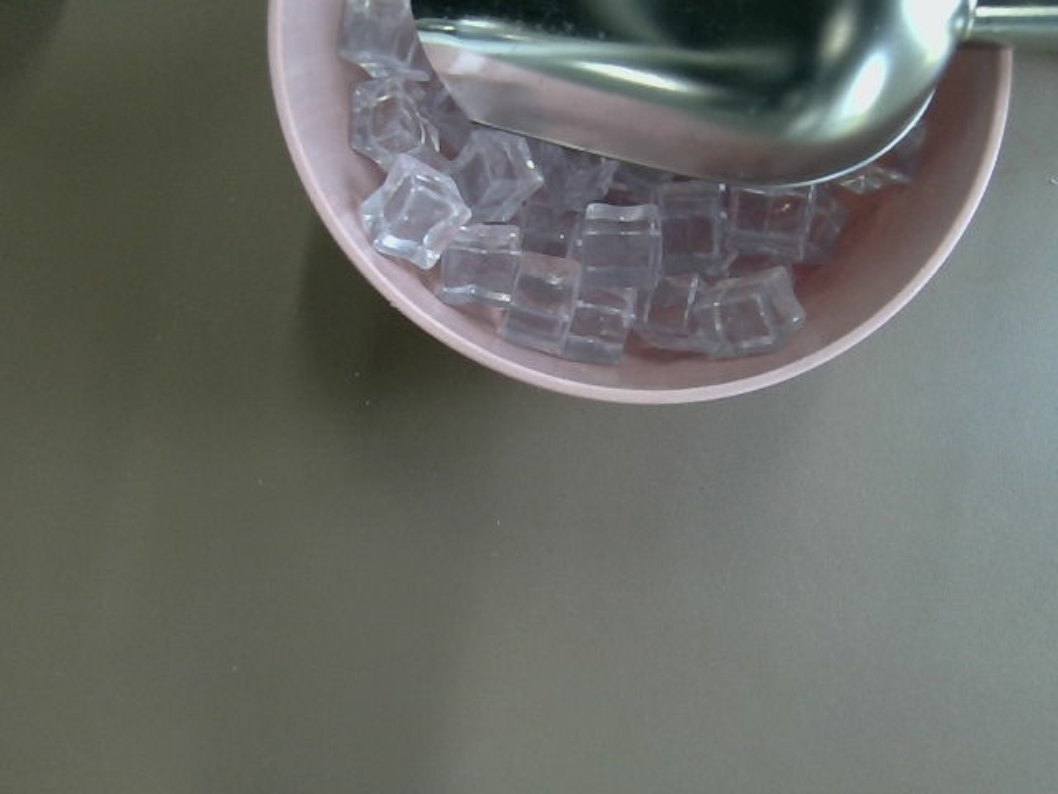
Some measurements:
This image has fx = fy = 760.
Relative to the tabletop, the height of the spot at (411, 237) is 3 inches.
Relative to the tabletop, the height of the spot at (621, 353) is 2 inches.
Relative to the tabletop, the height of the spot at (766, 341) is 3 inches.
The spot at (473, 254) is 2 inches above the tabletop.
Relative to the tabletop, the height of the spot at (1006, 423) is 0 inches.
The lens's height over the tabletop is 12 inches.
